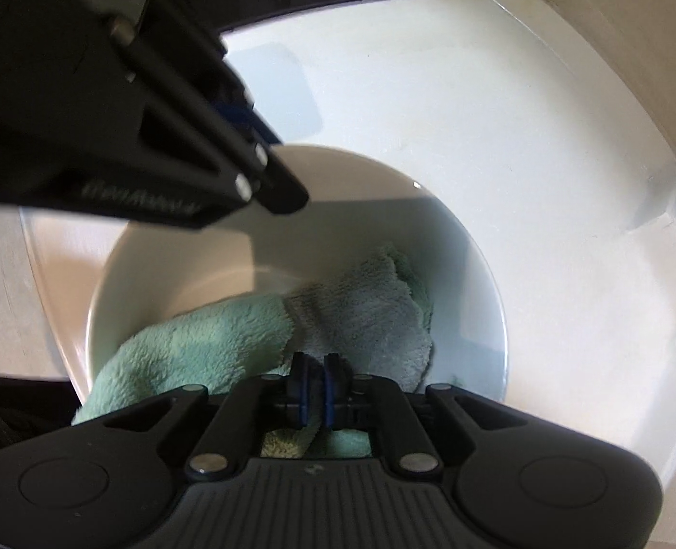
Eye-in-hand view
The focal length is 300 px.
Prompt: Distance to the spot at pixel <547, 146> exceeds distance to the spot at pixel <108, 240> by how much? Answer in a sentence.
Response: The gap is 13.9cm.

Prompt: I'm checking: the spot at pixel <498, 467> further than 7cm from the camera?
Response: No

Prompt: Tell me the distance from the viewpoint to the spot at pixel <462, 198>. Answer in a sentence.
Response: Its depth is about 33.1cm.

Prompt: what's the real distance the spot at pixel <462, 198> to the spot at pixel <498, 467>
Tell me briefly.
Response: Roughly 33.4cm in a straight line.

